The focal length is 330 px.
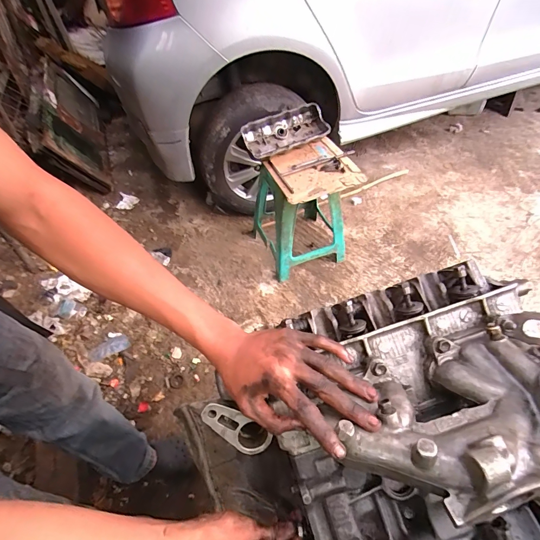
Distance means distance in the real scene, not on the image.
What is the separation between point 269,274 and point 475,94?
1264 mm

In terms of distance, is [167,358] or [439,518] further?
[167,358]

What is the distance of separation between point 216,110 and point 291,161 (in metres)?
0.377

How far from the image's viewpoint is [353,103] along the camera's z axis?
4.544ft

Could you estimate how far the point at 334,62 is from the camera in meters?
1.233

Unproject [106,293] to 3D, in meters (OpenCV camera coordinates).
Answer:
(-0.170, 0.024, 0.347)

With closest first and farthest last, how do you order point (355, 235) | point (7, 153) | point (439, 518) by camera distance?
point (7, 153) → point (439, 518) → point (355, 235)

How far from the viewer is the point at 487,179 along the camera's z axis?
5.697ft

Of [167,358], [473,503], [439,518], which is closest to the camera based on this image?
[473,503]

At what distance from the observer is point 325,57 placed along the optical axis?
1.209 metres

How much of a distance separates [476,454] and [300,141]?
1.157 metres

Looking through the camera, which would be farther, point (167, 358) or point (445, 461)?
point (167, 358)

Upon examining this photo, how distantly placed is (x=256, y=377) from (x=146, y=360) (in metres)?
1.008

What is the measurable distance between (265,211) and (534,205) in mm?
1285

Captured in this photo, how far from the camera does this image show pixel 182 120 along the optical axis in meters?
1.250

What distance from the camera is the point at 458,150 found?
1.861 meters

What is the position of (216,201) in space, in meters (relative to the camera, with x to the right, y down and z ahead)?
(-0.260, -0.335, 1.630)

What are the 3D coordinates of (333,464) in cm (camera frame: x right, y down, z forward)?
(6.4, 19.8, 34.1)

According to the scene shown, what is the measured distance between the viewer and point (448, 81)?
1426 millimetres

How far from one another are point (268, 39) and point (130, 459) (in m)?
1.394

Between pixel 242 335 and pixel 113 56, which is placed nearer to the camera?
pixel 242 335

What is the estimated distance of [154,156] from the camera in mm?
1397

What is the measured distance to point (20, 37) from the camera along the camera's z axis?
191.9 centimetres
